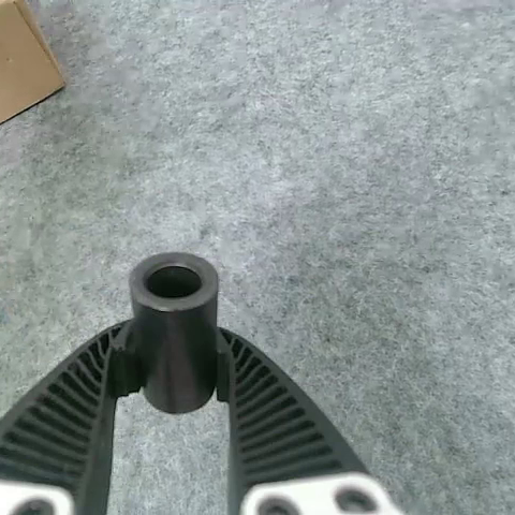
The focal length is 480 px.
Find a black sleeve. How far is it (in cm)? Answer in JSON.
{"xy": [175, 327], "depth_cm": 9.9}
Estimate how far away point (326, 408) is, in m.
0.212
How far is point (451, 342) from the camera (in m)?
0.214
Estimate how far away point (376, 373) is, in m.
0.214
